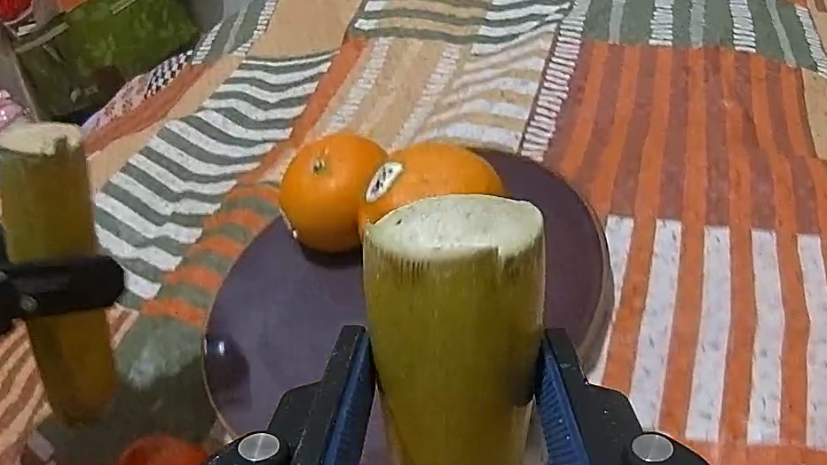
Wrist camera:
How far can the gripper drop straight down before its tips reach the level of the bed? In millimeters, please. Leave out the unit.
75
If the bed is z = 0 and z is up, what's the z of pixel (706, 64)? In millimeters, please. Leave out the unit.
0
